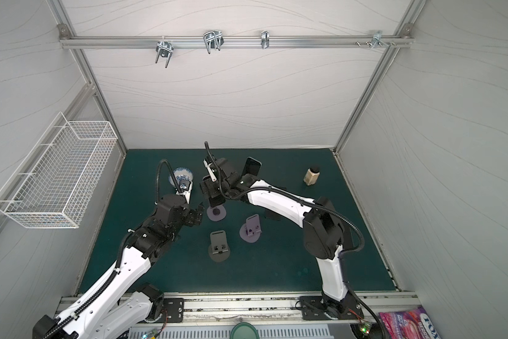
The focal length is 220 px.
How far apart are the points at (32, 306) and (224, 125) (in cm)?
98.0
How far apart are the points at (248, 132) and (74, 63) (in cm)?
80.6
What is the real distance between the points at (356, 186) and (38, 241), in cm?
132.7
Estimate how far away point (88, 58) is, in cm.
89.0
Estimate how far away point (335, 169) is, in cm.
118.8
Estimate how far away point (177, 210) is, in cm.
57.3
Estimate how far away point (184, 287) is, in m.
0.817
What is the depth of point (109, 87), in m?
0.981
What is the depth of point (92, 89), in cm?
95.0
